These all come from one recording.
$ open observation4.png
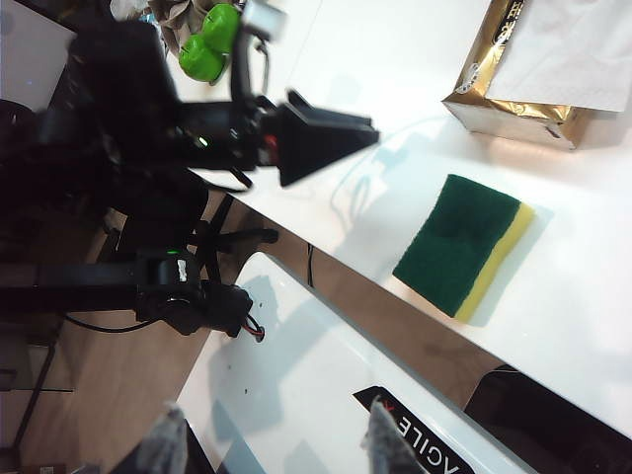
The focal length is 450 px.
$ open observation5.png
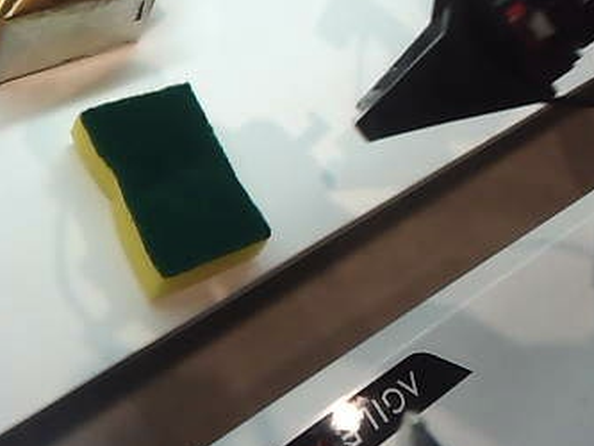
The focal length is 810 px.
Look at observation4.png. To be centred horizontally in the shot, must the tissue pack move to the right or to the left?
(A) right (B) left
B
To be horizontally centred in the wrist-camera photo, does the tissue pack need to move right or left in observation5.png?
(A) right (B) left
A
